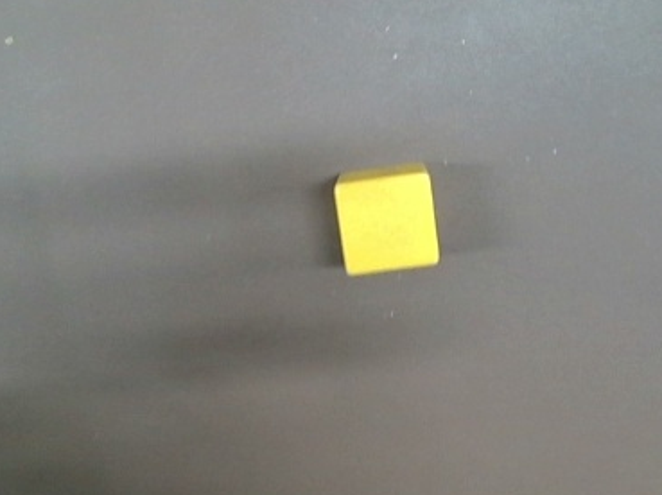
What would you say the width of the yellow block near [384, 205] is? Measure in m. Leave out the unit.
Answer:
0.050
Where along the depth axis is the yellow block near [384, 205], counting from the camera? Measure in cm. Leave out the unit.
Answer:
36.8
